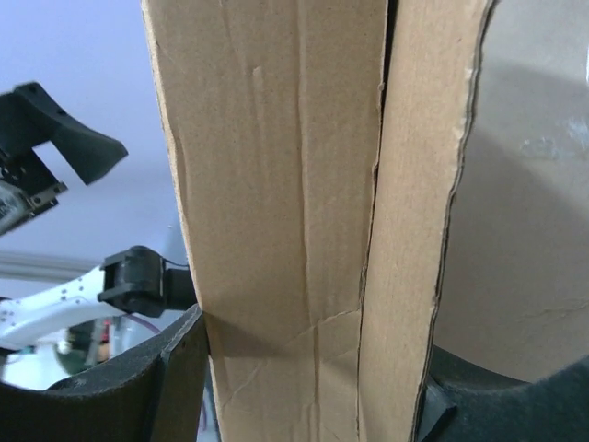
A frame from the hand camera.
Q1. The spot at (24, 129) from the spot at (36, 136), distance? (in metres) Leave out the unit.
A1. 0.010

Q2. I'm trying to figure out how much farther back the spot at (97, 122) is than the spot at (248, 21). Any idea? (in metres) Leave out the unit.
A2. 0.610

Q3. Looking at this photo, would you say the spot at (24, 129) is nearer to the camera than the spot at (58, 267)?
A3. Yes.

Q4. Along the viewing direction, how far away is the spot at (36, 136)? (in metres) Leave out the unit.
A4. 0.346

Q5. Give the depth of the spot at (440, 409) relative to the camera. (in metres) Leave out the unit.
A5. 0.063

Q6. How far off is the spot at (247, 103) from whoever took this picture? (in metres) Leave out the unit.
A6. 0.096

Q7. Give me the direct distance from the spot at (247, 103) to the spot at (440, 409). (in metres) Leave out the unit.
A7. 0.075

